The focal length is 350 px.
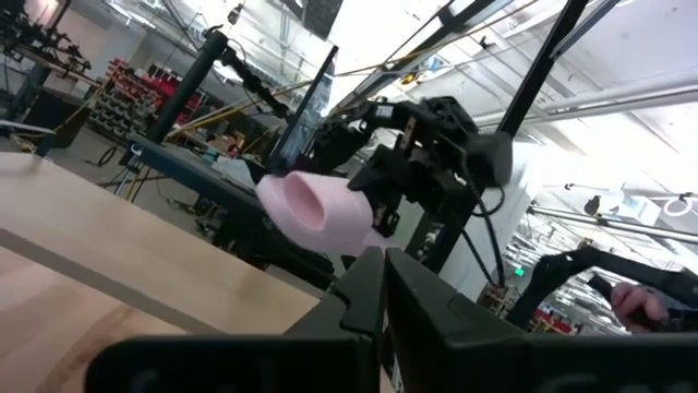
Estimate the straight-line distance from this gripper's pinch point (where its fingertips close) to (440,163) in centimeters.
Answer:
35.5

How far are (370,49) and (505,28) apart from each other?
1.352 m

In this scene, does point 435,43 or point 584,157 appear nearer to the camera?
point 435,43

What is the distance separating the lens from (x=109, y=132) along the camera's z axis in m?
3.551

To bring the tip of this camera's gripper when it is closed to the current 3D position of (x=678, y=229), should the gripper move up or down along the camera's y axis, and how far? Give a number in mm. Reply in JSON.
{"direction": "down", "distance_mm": 254}

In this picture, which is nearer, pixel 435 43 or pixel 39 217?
pixel 39 217

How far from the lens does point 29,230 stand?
26.3 centimetres

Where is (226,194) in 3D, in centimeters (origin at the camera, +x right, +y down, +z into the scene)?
(-35.8, -1.4, 100.5)

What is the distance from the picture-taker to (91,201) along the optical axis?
1.216ft

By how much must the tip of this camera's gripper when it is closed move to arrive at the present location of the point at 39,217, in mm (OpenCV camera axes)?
(-266, -4, 177)

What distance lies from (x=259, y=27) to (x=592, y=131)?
353.9 centimetres

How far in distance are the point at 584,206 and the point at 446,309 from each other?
4.556 metres

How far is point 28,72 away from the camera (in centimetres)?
300.4

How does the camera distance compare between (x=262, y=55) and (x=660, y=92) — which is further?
(x=262, y=55)

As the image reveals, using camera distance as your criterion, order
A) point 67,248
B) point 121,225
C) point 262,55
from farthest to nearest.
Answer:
point 262,55, point 121,225, point 67,248

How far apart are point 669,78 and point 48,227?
117.68 inches

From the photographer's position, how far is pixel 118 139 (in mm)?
3580

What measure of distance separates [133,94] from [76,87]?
475 millimetres

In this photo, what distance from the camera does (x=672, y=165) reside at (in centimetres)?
286.5

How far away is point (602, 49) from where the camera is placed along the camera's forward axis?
230.3 centimetres

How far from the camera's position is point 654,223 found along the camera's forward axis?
335.3 centimetres

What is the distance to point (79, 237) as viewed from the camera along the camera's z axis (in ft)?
0.966

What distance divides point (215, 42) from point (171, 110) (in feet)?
0.808

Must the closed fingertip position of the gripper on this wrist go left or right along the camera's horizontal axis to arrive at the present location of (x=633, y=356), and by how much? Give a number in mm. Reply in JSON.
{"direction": "right", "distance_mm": 18}

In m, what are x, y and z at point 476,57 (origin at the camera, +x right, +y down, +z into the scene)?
(1.029, -1.183, 2.917)

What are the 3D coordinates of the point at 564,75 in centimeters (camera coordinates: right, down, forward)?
(162.1, -94.6, 267.2)

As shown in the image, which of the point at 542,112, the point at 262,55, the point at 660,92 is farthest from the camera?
the point at 262,55
